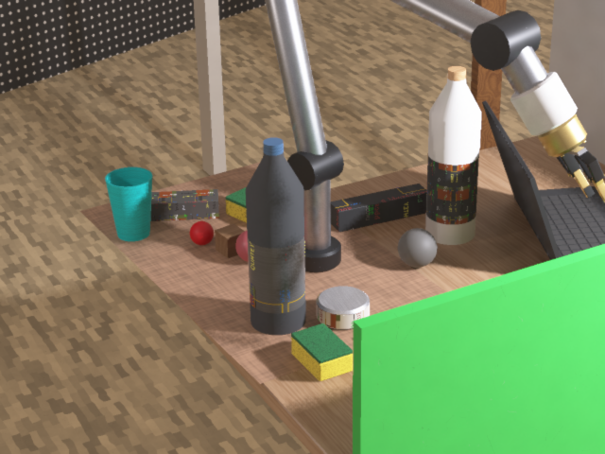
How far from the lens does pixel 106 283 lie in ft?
12.409

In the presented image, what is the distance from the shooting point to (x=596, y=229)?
230.5 centimetres

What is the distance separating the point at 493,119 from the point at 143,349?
150.0 cm

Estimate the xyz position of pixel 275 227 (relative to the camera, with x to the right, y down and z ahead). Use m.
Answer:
(-0.040, 0.001, 1.949)

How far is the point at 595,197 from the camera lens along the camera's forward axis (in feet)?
7.936

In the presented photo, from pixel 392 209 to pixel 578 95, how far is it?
1.654ft

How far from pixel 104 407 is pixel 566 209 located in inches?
54.61

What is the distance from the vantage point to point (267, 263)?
77.95 inches

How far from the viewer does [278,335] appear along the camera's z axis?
2.038 metres

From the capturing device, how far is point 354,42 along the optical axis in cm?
555.9

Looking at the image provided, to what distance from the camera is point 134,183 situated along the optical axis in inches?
91.98

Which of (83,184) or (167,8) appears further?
(167,8)

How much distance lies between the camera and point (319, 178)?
212.8cm

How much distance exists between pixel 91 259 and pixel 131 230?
5.380 feet

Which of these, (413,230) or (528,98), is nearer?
(528,98)

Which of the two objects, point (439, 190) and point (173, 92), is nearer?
point (439, 190)

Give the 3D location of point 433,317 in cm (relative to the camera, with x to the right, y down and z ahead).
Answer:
(16.2, 11.2, 161.1)

